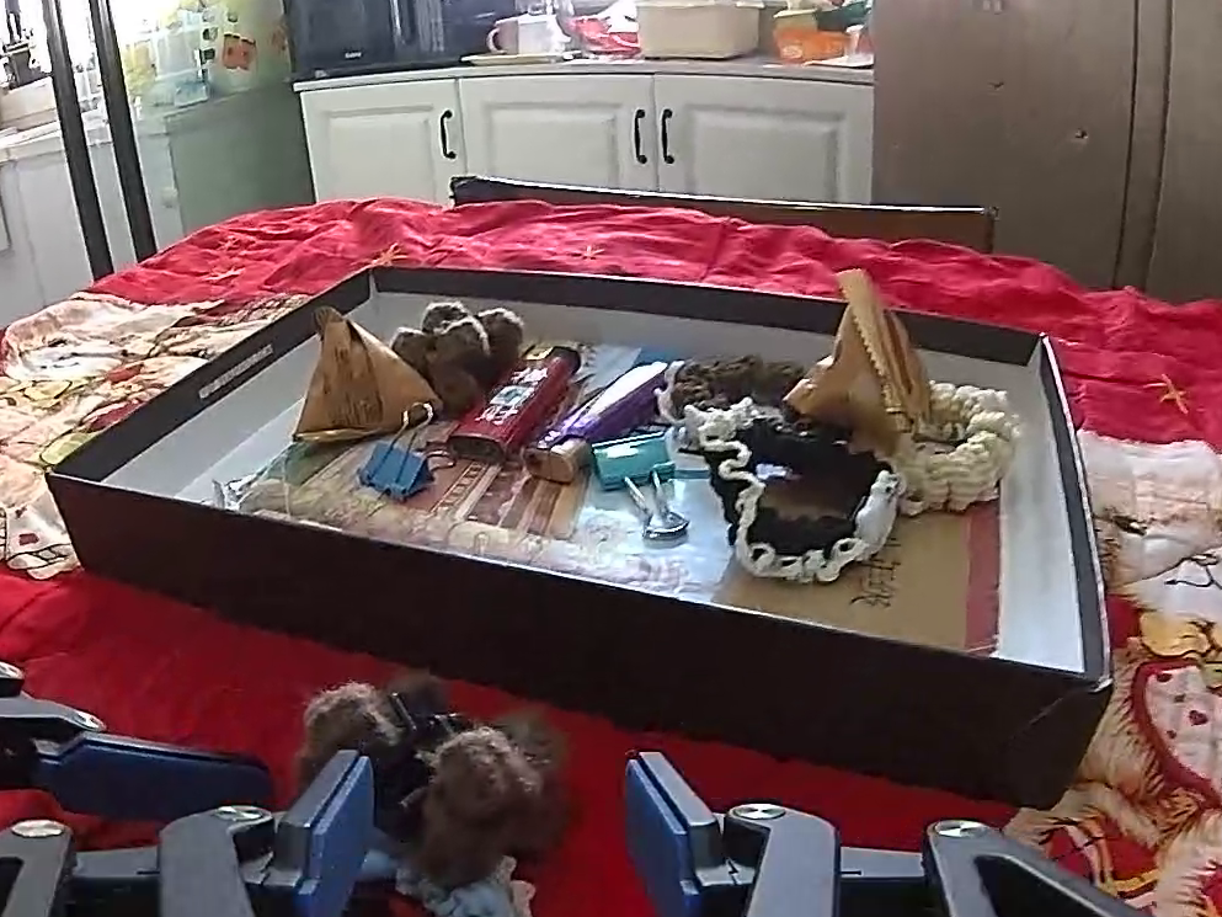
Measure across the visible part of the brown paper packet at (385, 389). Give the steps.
Physical span ≈ 4.9 cm
Opposite edges: (312, 374), (434, 399)
Span in the image = √((434 − 312)² + (399 − 374)²) = 125 px
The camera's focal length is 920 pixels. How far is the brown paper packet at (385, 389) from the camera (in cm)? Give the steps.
Depth = focal length × physical span / span in the image = 920 × 4.9 / 125 = 36.1 cm
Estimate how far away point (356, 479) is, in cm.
33.4
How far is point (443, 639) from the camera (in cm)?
24.0
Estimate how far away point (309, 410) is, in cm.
34.9
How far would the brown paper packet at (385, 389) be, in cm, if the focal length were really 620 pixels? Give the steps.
Depth = focal length × physical span / span in the image = 620 × 4.9 / 125 = 24.3 cm
